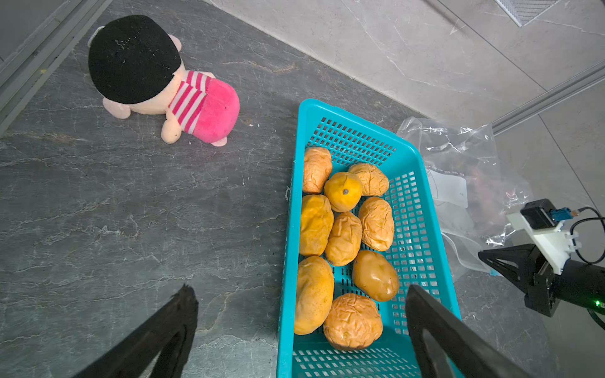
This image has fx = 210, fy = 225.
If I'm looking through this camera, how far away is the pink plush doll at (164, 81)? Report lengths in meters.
The depth is 0.283 m.
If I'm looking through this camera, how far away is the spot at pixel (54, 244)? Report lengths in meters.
The depth is 0.224 m.
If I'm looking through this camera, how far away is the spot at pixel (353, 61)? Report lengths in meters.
The depth is 0.600 m.
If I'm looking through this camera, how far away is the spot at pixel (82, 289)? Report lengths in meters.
The depth is 0.220 m.
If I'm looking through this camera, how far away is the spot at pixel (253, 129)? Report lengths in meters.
The depth is 0.389 m.
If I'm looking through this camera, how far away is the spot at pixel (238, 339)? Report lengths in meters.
The depth is 0.260 m.
